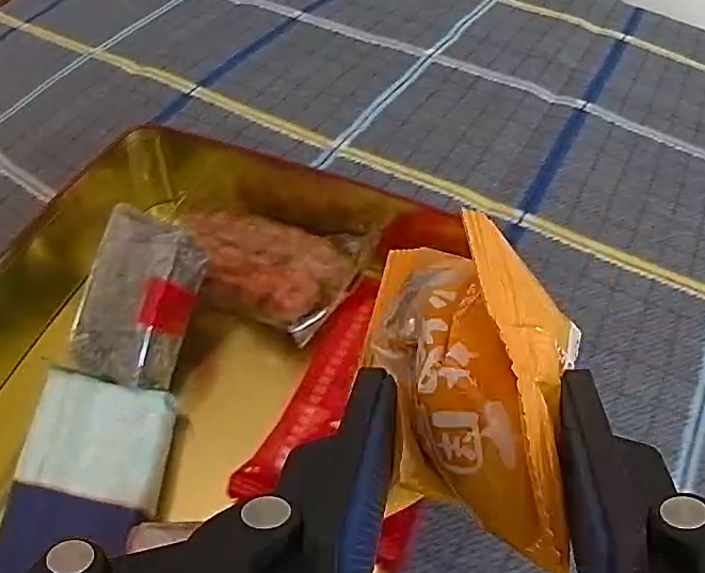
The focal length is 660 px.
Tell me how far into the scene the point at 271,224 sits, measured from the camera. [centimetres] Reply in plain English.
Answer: The camera sees the point at 271,224 at a depth of 27.5 centimetres.
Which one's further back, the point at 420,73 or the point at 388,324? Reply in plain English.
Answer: Comparing how far the point at 420,73 and the point at 388,324 are from the camera, the farther is the point at 420,73.
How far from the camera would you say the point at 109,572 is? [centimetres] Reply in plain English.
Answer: The point at 109,572 has a depth from the camera of 7.5 centimetres.
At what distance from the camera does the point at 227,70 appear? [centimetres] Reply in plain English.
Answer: The distance between the camera and the point at 227,70 comes out to 39.2 centimetres.
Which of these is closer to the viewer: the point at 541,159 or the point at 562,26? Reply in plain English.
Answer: Of the point at 541,159 and the point at 562,26, nearest the camera position is the point at 541,159.
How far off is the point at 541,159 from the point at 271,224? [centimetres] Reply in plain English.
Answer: The distance of the point at 271,224 from the point at 541,159 is about 15.2 centimetres.
